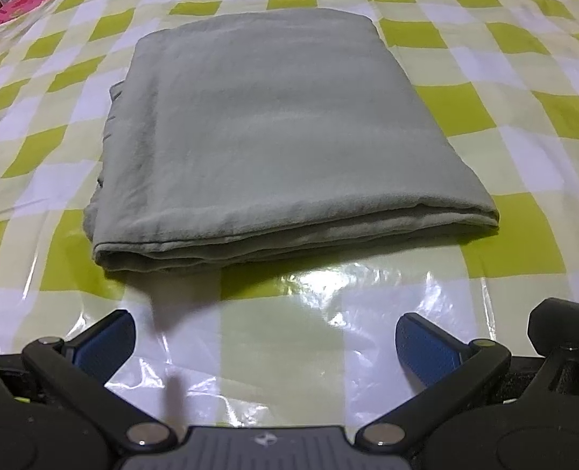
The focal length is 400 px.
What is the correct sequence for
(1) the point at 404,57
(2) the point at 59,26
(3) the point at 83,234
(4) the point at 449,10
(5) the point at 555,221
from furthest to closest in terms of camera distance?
1. (2) the point at 59,26
2. (4) the point at 449,10
3. (1) the point at 404,57
4. (3) the point at 83,234
5. (5) the point at 555,221

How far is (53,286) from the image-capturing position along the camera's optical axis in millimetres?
192

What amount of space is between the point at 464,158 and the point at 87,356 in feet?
0.695

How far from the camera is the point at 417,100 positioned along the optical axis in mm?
223

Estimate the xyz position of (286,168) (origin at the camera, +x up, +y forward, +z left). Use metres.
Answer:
(0.030, 0.181, 0.001)

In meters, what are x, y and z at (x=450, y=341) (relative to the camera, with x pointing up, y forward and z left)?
(-0.031, 0.108, -0.047)

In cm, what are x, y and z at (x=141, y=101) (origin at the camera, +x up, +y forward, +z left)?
(7.7, 21.1, 8.5)

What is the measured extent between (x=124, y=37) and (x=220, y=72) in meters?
0.224

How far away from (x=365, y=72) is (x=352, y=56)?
0.018 metres

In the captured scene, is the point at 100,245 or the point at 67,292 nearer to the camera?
the point at 100,245

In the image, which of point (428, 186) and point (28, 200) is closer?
point (428, 186)

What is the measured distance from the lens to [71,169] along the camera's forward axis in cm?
25.0

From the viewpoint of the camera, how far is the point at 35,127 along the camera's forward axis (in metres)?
0.300

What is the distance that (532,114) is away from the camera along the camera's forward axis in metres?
0.238

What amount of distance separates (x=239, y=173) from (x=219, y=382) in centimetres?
9.3

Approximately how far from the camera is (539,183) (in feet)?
0.645

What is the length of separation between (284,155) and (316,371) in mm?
99

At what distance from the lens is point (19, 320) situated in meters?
0.180

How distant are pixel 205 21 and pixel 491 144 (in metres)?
0.218

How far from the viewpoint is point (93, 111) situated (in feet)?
0.960

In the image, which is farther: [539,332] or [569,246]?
[569,246]

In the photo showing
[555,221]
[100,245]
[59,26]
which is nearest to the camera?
[100,245]

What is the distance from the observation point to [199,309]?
182 mm
